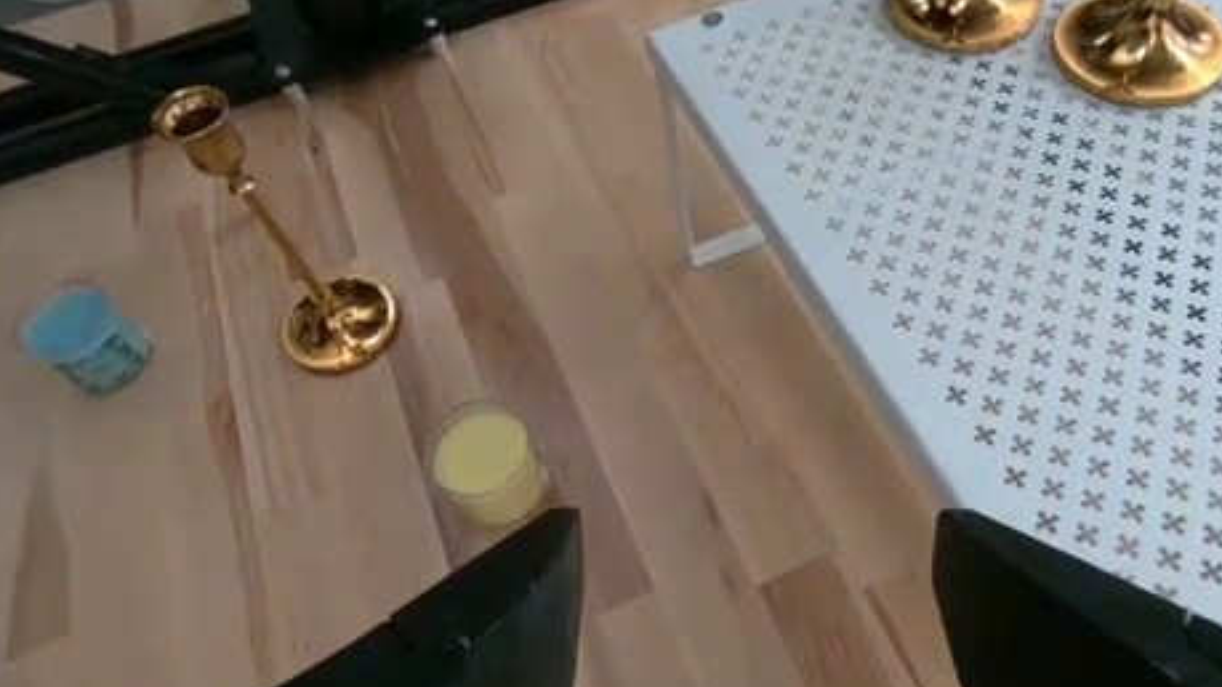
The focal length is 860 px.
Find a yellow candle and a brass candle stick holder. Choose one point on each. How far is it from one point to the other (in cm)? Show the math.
Yellow candle: pixel (491, 472), depth ≈ 40.3 cm
Brass candle stick holder: pixel (1140, 43), depth ≈ 33.5 cm
Gap across the image ≈ 32.1 cm
Depth gap = 40.3 − 33.5 = 6.8 cm
Total distance = √(gap across the image² + depth gap²) = √(32.1² + 6.8²) = 32.8 cm
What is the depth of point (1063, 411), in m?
0.269
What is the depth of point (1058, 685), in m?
0.078
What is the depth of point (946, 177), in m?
0.322
